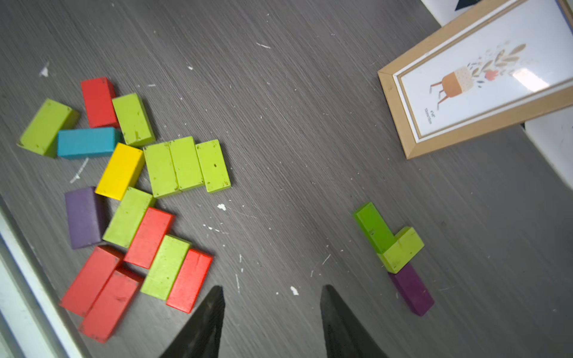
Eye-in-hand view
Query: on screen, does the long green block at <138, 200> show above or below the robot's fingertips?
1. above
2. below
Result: 1
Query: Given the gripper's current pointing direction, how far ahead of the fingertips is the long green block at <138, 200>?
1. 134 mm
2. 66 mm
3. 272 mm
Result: 1
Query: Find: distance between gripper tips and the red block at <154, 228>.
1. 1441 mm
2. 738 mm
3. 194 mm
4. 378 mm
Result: 3
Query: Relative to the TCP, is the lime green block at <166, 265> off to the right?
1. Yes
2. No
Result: 2
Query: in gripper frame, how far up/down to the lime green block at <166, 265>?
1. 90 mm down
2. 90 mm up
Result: 1
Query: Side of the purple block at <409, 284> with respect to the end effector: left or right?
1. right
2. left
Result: 1
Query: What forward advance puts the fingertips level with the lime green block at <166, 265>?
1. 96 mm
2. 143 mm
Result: 1
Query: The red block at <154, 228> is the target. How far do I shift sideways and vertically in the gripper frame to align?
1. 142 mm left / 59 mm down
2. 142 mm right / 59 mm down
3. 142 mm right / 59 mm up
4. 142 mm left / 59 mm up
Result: 1
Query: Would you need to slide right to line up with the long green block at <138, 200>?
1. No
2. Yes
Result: 1
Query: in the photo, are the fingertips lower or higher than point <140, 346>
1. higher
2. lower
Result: 1
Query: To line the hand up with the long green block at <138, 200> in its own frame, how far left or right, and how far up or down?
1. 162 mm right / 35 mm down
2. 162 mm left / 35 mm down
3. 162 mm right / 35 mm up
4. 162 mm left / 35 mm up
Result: 2
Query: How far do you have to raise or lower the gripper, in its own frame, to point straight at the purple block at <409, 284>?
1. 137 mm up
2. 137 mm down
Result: 2
